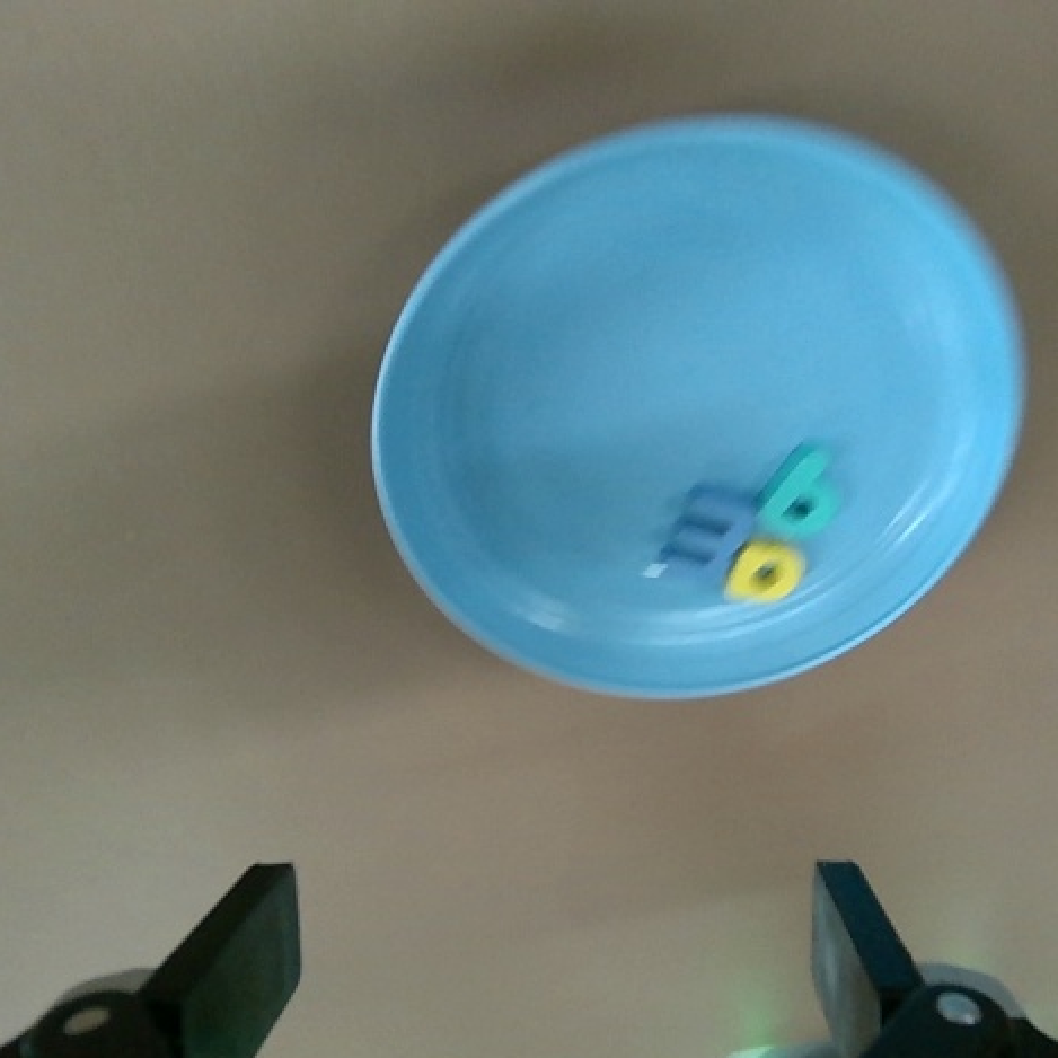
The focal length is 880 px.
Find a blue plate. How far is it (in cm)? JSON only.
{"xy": [693, 298], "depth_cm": 26.1}
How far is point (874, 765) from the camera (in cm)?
39.8
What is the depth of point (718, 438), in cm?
28.9
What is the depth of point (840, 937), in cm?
13.1
